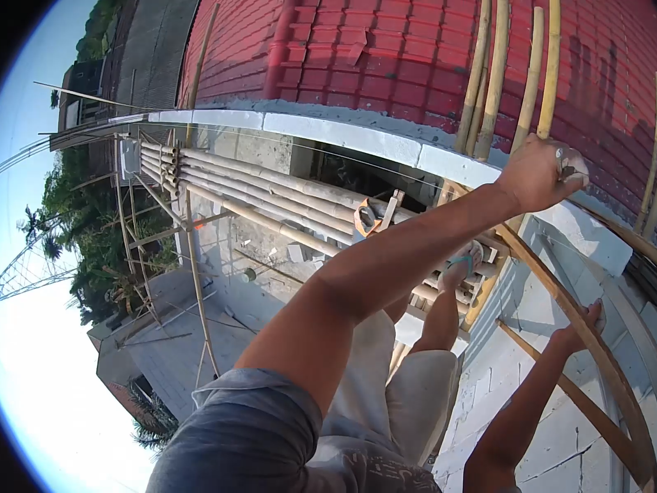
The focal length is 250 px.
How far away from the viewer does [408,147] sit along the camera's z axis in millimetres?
621

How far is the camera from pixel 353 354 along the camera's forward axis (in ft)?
1.76

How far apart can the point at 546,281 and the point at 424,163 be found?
0.46 metres

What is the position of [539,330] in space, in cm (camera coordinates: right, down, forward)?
(84.9, 34.8, 72.1)

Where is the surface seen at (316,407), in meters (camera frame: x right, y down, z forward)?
(-0.012, 0.116, 0.156)

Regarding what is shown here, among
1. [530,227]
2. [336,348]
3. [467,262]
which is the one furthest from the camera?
[530,227]

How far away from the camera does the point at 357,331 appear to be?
591mm

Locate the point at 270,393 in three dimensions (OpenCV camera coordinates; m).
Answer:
(-0.042, 0.098, 0.148)

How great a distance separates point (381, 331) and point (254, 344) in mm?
480

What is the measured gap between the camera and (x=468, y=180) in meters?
0.57

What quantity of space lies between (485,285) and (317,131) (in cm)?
89.5

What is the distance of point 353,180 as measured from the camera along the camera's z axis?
5.70 metres

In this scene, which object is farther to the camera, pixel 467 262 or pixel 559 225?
pixel 467 262

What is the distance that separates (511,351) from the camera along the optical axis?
892 mm

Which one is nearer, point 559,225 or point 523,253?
point 523,253

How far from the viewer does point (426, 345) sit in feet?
2.03

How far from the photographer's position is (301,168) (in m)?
2.57

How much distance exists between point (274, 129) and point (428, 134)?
92.5 cm

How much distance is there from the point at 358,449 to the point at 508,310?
1408 mm

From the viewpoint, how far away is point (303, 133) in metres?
0.77

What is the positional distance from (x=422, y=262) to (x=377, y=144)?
1.654 feet

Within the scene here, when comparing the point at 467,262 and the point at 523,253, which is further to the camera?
the point at 467,262

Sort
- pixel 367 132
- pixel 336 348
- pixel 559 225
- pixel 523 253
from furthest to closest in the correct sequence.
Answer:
pixel 367 132
pixel 559 225
pixel 523 253
pixel 336 348
